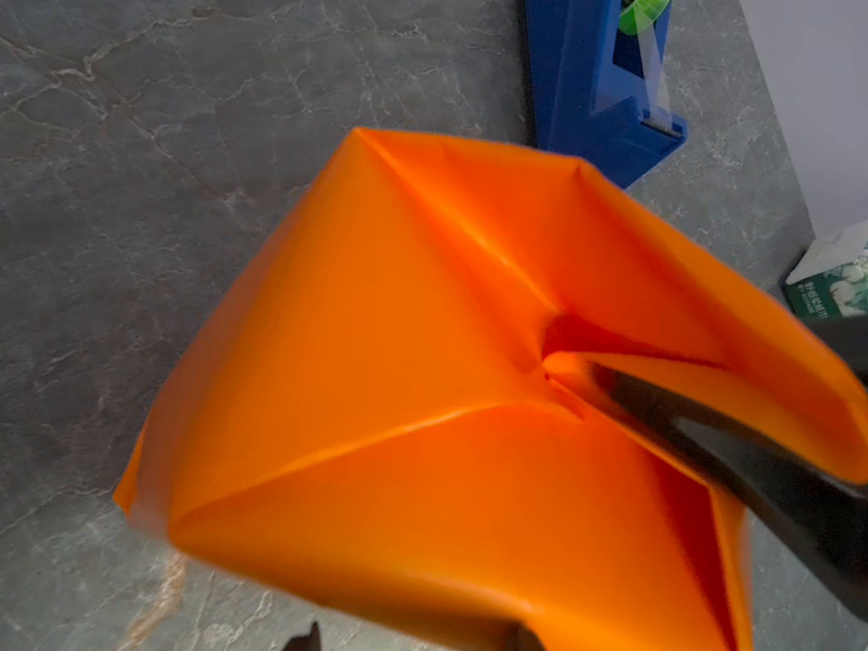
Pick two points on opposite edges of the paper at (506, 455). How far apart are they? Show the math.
True size ≈ 8.0 cm
Endpoints: (412, 634), (639, 204)
Size in the image = sqrt((639 - 412)^2 + (634 - 204)^2) = 486 px
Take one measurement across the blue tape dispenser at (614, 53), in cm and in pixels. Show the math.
True size ≈ 7.6 cm
Endpoints: (526, 61), (664, 50)
Size in the image = sqrt((664 - 526)^2 + (61 - 50)^2) = 138 px
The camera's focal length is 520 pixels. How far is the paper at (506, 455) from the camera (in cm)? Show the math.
Depth = focal length * true size / size in the image = 520 * 8.0 / 486 = 8.6 cm
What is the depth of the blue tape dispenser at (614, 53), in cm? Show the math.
Depth = focal length * true size / size in the image = 520 * 7.6 / 138 = 28.6 cm
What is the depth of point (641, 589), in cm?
10.2
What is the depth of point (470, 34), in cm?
30.6
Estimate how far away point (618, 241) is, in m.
0.094
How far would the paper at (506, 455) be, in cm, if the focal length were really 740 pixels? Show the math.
Depth = focal length * true size / size in the image = 740 * 8.0 / 486 = 12.2 cm
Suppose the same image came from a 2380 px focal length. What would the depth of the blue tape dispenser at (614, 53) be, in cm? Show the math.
Depth = focal length * true size / size in the image = 2380 * 7.6 / 138 = 131.1 cm
